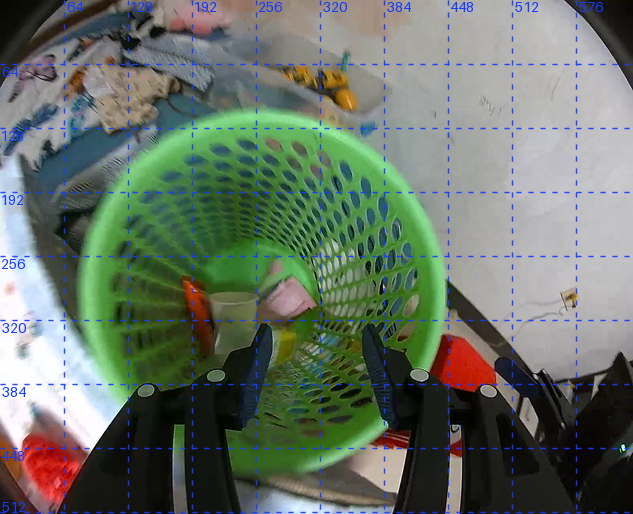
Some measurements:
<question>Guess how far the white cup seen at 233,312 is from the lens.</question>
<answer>~11.3 inches.</answer>
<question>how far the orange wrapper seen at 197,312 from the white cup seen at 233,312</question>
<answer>~1.9 inches.</answer>
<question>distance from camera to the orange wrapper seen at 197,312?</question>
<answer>~10.9 inches.</answer>
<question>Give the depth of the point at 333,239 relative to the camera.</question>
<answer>~11.2 inches.</answer>
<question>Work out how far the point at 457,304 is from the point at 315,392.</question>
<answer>~43.1 inches.</answer>
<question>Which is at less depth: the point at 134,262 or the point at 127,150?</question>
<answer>The point at 134,262.</answer>
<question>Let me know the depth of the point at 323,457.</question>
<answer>~5.2 inches.</answer>
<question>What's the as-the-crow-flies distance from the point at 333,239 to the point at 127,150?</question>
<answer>~23.9 inches.</answer>
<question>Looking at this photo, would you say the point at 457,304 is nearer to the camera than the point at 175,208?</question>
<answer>No.</answer>
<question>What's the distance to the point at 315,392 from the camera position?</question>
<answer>~8.8 inches.</answer>
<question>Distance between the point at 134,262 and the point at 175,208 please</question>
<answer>~2.4 inches.</answer>
